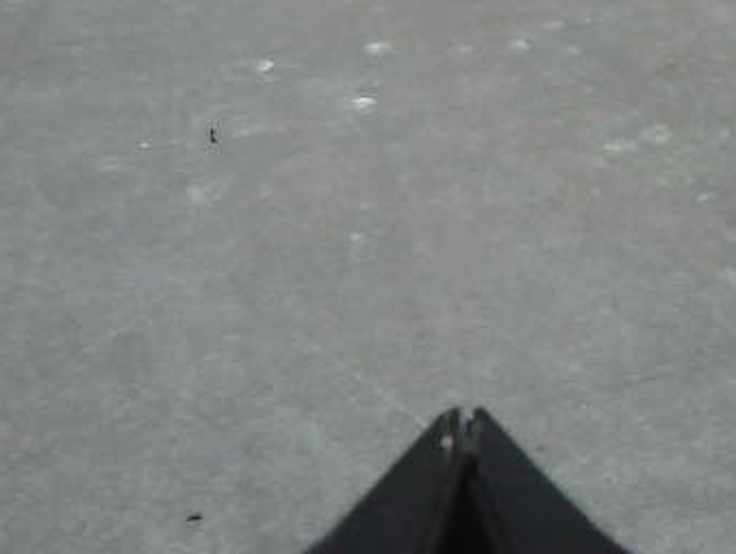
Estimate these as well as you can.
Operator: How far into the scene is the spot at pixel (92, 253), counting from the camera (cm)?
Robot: 41.6 cm.
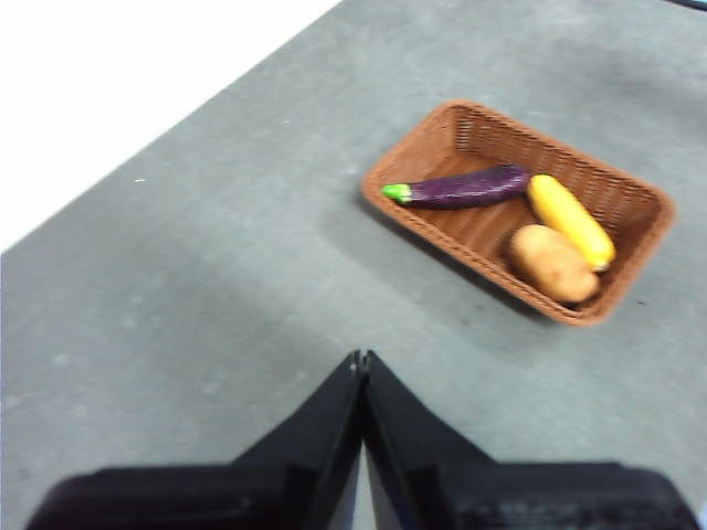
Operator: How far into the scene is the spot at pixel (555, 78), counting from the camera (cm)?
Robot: 73.9 cm.
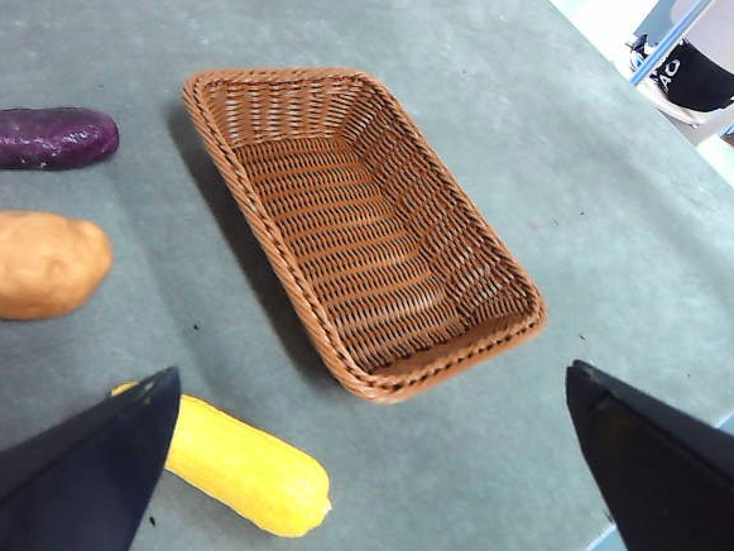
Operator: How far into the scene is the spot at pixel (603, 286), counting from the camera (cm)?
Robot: 60.1 cm.
